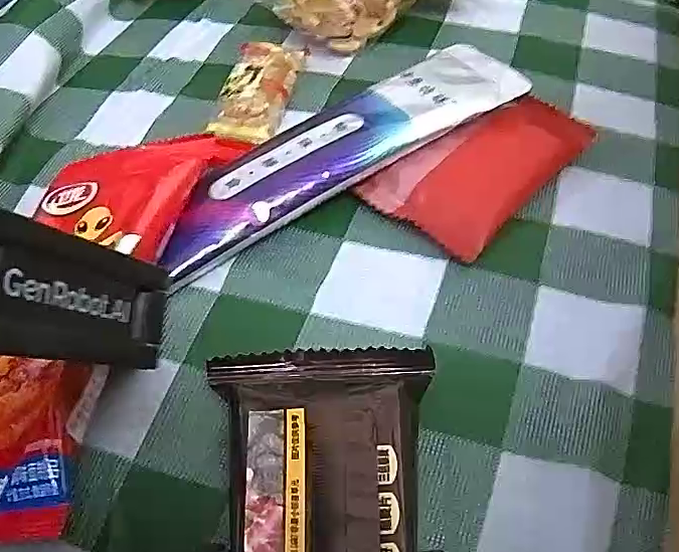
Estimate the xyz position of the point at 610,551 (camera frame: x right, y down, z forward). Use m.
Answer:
(0.070, 0.069, 0.175)

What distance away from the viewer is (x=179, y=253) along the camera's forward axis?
23.4 cm

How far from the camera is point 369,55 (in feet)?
1.04

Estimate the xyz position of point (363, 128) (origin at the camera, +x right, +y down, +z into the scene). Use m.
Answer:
(0.008, -0.051, 0.256)

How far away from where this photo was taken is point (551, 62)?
313 mm

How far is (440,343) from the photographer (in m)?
0.22

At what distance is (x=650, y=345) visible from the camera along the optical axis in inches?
8.46

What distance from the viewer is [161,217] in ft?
0.76

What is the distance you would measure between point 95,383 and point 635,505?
0.505 ft

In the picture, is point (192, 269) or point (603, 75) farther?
point (603, 75)

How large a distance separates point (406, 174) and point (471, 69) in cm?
5.3

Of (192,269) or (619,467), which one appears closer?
(619,467)

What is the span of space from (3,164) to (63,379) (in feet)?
0.41

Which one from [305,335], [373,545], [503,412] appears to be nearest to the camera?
[373,545]

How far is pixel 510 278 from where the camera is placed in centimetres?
23.5

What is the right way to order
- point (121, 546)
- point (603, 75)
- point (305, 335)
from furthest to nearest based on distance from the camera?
point (603, 75) > point (305, 335) > point (121, 546)

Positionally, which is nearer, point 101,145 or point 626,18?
point 101,145

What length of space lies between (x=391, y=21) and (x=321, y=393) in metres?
0.21

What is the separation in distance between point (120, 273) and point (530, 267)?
0.13m

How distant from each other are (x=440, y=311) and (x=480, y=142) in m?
0.07

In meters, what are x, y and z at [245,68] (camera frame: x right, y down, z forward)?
(-0.036, -0.082, 0.287)

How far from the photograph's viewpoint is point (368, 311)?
22.9cm

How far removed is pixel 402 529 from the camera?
0.437 feet
